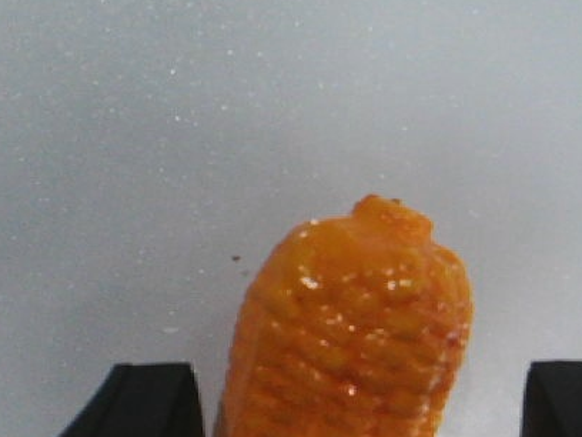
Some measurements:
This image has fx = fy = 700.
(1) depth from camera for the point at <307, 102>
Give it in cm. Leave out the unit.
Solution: 16.8
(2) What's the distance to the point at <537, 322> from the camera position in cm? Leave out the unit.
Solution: 16.9
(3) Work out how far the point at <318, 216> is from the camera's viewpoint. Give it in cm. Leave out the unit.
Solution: 16.8
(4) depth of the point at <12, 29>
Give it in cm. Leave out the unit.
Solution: 16.8
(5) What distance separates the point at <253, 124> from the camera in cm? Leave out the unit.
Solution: 16.8
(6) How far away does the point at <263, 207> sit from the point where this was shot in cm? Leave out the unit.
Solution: 16.8
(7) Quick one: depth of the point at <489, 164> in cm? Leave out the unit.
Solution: 16.9
